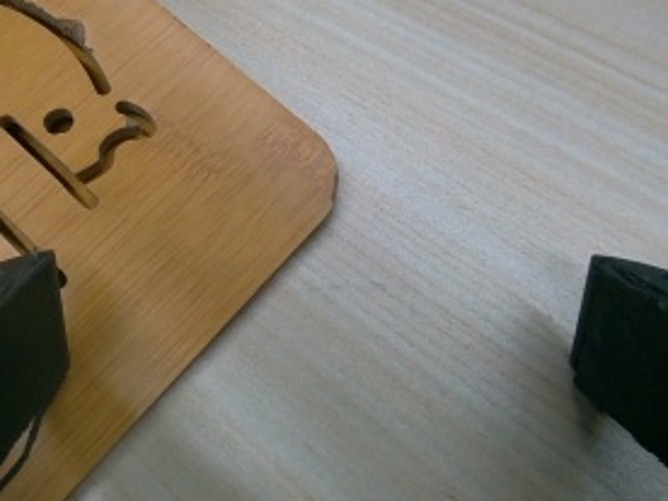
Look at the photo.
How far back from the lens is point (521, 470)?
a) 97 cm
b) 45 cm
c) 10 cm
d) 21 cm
c)
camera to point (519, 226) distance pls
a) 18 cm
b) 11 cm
b)
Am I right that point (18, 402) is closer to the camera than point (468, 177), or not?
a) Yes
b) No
a)
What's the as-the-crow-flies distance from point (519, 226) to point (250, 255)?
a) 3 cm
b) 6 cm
b)
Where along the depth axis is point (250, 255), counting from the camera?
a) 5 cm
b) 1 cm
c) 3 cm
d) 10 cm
d)
